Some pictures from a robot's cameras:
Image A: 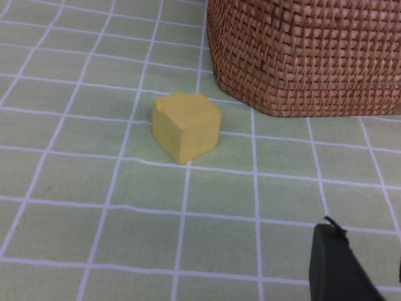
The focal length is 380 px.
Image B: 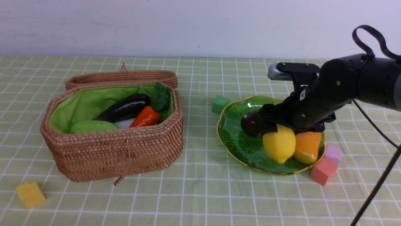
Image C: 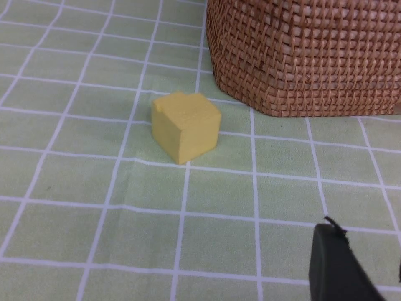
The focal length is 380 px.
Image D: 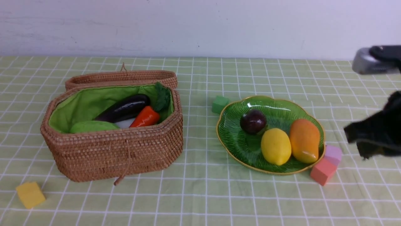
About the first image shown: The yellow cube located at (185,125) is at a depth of 24.6 centimetres.
